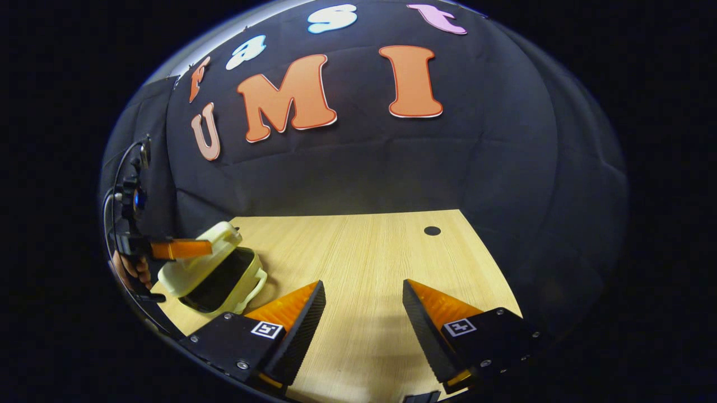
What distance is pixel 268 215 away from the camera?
0.763m

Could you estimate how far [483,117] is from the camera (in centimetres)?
38.5

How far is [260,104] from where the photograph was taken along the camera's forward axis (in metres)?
0.446

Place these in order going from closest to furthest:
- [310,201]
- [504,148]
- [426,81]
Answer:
[426,81]
[504,148]
[310,201]

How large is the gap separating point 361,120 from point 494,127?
424 millimetres

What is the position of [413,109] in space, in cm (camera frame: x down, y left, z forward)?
(-31.3, -15.1, 42.2)

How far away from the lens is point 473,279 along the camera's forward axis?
1.082ft

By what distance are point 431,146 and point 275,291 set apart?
629 mm

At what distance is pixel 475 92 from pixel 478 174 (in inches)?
12.48

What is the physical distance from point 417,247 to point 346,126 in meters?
0.449

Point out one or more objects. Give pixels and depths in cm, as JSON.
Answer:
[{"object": "counter", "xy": [369, 263], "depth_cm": 44.6}]

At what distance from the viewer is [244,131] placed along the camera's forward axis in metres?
0.515

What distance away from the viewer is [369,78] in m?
0.381

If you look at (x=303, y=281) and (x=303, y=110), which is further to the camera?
(x=303, y=110)

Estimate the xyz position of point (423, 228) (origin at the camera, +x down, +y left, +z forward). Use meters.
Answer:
(0.078, -0.205, 0.558)

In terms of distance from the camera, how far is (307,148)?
0.540 m

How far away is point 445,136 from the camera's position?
0.454 metres

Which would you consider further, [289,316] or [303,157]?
[303,157]
